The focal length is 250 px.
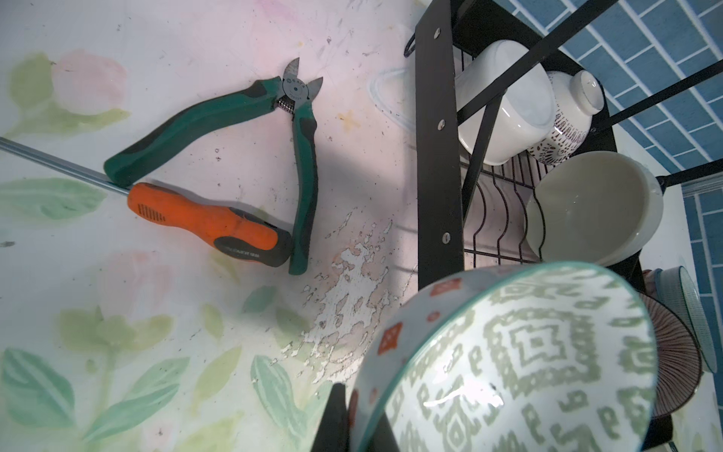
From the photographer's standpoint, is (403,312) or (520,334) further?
(520,334)

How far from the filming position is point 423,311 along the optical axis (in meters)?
0.07

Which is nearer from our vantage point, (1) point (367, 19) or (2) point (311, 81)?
(2) point (311, 81)

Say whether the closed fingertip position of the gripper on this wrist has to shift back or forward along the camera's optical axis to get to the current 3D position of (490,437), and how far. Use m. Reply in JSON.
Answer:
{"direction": "forward", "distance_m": 0.026}

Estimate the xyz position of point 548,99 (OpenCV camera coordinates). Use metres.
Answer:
(0.201, -0.140, 0.259)

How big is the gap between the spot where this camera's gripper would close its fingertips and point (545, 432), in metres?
0.09

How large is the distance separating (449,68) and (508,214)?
0.16 metres

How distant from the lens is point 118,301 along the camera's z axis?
0.518 feet

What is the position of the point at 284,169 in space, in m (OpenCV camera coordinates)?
(-0.058, -0.061, 0.215)

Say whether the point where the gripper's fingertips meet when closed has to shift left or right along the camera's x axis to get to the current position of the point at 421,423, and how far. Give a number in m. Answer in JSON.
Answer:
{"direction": "right", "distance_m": 0.034}

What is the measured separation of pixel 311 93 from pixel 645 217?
302mm

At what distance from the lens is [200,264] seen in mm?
179

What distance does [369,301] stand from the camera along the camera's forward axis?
226mm

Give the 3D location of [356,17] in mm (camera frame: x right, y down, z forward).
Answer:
(5, -237, 281)

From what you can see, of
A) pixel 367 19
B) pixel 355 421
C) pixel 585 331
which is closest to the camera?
pixel 355 421

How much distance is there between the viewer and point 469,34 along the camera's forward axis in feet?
0.98

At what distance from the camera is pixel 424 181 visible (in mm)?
228

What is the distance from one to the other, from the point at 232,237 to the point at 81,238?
0.09m

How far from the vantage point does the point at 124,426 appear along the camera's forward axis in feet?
0.49

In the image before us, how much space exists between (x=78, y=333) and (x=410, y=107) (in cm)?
33.1

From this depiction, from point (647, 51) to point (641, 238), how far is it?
46.0cm

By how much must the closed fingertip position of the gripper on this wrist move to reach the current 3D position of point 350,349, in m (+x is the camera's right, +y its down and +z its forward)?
(0.000, 0.029, 0.117)

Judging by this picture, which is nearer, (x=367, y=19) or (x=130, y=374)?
(x=130, y=374)

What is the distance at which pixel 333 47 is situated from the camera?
26.1cm

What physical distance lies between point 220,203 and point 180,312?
76 mm

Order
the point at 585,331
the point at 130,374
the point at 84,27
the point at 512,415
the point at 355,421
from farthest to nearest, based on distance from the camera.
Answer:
the point at 84,27 > the point at 130,374 > the point at 512,415 > the point at 585,331 > the point at 355,421

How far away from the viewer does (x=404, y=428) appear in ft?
0.38
